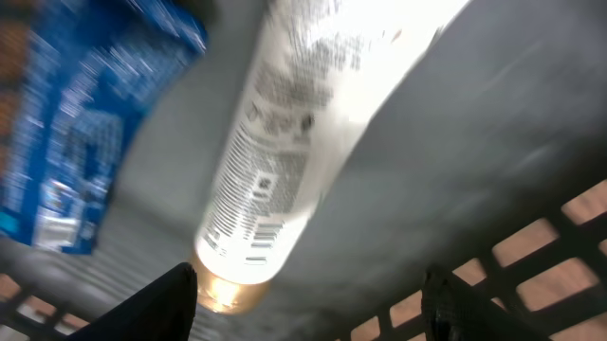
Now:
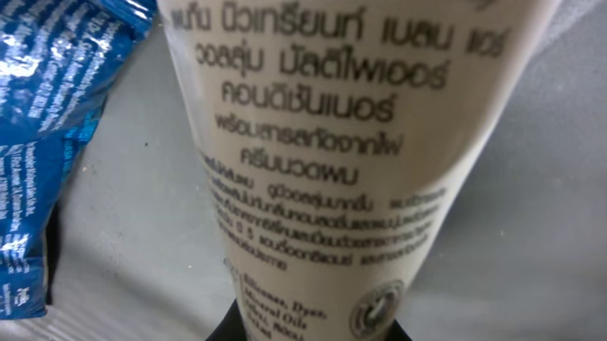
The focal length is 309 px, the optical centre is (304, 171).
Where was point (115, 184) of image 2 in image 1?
[161, 144]
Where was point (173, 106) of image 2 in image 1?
[206, 91]
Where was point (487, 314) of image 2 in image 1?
[395, 212]
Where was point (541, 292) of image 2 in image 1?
[420, 192]
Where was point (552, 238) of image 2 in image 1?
[420, 158]
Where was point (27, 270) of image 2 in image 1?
[99, 206]
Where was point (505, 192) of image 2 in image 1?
[393, 133]
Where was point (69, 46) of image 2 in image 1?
[164, 60]
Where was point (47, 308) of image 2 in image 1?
[91, 251]
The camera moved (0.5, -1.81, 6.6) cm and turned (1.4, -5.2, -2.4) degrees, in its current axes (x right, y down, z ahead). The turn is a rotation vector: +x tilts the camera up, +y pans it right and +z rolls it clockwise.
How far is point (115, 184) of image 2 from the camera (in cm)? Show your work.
Same point in image 1: (161, 144)
Lens distortion: small
With the camera's turn undone = (161, 144) rotated by (-1.4, 5.2, 2.4) degrees = (195, 147)
Disparity in x = 195 - 115 = 80 px
Pixels from centre = 195 - 304 = -109 px
Depth = (focal length * move right - pixels from centre * move ahead) / disparity = (309 * 0.5 - (-109) * 6.6) / 80 = (154.5 - (-719.4)) / 80 = 873.9 / 80 = 10.9 cm
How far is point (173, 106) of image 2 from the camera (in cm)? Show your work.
Same point in image 1: (206, 91)
Lens distortion: small
With the camera's turn undone = (206, 91) rotated by (-1.4, 5.2, 2.4) degrees = (240, 97)
Disparity in x = 240 - 173 = 67 px
Pixels from centre = 240 - 304 = -64 px
Depth = (focal length * move right - pixels from centre * move ahead) / disparity = (309 * 0.5 - (-64) * 6.6) / 67 = (154.5 - (-422.4)) / 67 = 576.9 / 67 = 8.6 cm
